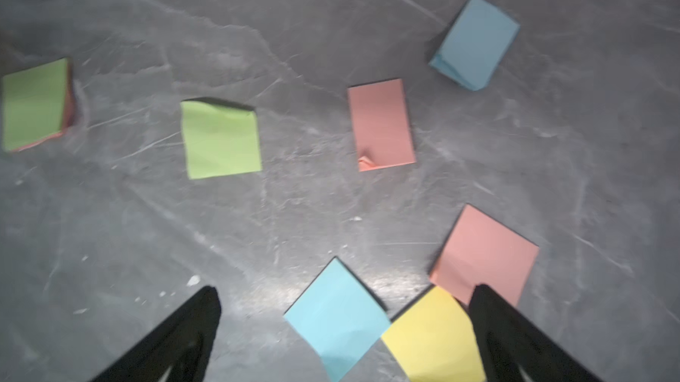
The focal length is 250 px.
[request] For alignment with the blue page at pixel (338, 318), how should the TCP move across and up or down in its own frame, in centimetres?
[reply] To center the blue page at pixel (338, 318) on the tool axis, the gripper moves 0.1 centimetres left and 15.7 centimetres down.
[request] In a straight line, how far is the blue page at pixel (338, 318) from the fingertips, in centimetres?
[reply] Close to 18.2 centimetres.
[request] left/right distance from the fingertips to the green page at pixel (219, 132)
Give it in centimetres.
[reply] Just about 12.2 centimetres left.
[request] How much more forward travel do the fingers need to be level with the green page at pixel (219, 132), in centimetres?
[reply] The green page at pixel (219, 132) is 17.4 centimetres ahead.
